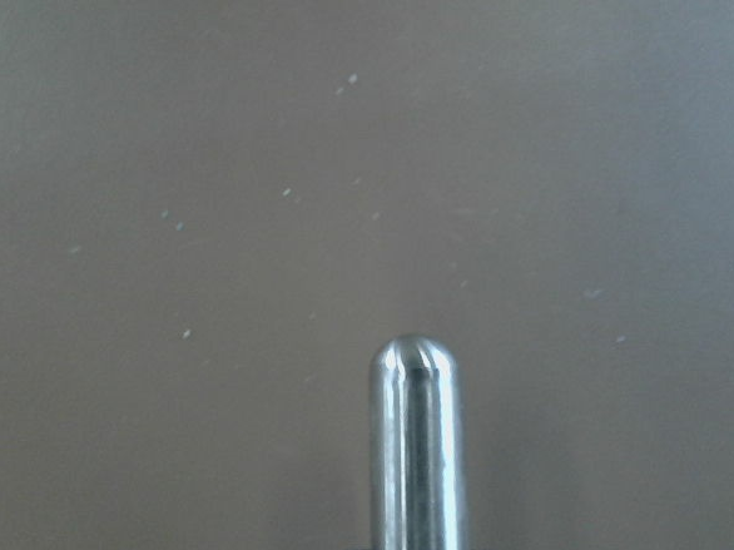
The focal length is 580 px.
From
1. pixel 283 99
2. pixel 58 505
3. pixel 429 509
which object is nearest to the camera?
pixel 429 509

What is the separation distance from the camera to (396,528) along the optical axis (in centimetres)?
13.4

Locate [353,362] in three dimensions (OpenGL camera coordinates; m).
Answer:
(-0.004, -0.030, -0.199)

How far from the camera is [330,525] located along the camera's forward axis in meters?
0.188

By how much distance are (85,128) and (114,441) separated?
10.9 cm

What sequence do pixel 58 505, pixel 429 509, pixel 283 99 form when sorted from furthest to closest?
pixel 283 99
pixel 58 505
pixel 429 509

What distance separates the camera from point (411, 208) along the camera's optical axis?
20.9cm

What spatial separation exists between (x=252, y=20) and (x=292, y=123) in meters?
0.043

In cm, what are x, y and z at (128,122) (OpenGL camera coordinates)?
(-8.5, 5.4, -20.9)

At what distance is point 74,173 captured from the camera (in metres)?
0.205

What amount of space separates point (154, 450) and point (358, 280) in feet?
0.285

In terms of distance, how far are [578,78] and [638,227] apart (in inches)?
2.41

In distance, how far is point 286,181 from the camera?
0.682ft

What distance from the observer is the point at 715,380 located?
20.4 centimetres

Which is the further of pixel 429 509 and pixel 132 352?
pixel 132 352

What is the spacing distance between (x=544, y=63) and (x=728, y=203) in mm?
87

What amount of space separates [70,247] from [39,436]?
0.206 ft

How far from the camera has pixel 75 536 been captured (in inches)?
7.29

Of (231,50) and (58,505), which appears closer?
(58,505)

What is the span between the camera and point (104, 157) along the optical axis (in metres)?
0.206

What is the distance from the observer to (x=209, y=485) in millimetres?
189

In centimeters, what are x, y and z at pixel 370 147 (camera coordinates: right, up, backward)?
(0.1, 4.6, -21.2)

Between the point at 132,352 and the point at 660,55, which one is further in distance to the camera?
the point at 660,55
